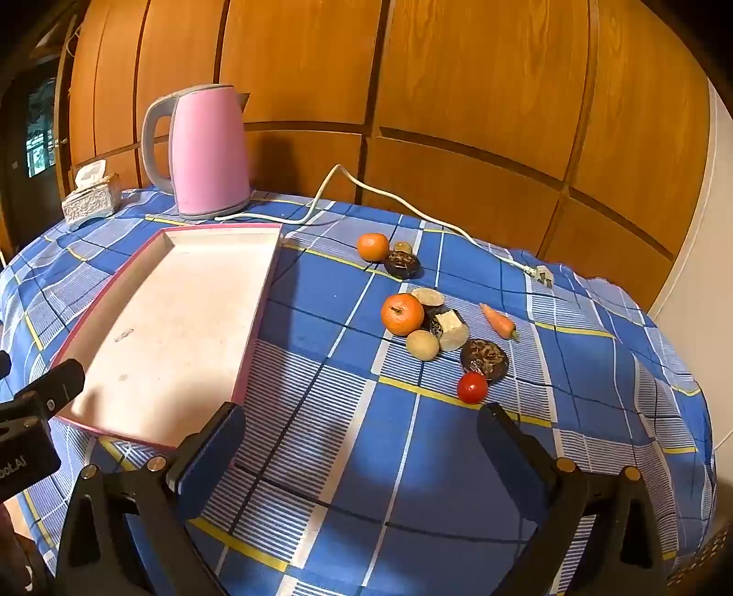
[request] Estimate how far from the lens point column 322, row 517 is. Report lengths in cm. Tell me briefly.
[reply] Point column 322, row 517 appears at a camera distance of 13.2 cm.
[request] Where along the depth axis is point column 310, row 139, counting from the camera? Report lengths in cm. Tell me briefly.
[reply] The distance from the camera to point column 310, row 139 is 47.2 cm.
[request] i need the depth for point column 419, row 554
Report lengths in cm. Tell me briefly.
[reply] The camera is separated from point column 419, row 554 by 12.0 cm.
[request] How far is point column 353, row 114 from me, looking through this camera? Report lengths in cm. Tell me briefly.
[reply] The camera sees point column 353, row 114 at a depth of 42.1 cm.
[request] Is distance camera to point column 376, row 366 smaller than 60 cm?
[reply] Yes.
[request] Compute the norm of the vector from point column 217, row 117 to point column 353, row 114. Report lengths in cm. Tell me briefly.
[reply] Point column 217, row 117 and point column 353, row 114 sit about 24.4 cm from each other.
